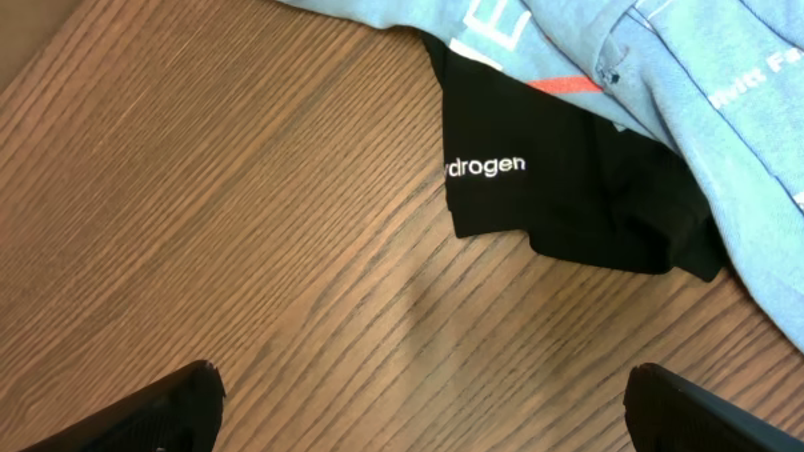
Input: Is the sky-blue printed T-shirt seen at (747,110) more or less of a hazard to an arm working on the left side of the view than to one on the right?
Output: Less.
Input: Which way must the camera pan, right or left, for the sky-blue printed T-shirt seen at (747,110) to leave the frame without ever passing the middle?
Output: Left.
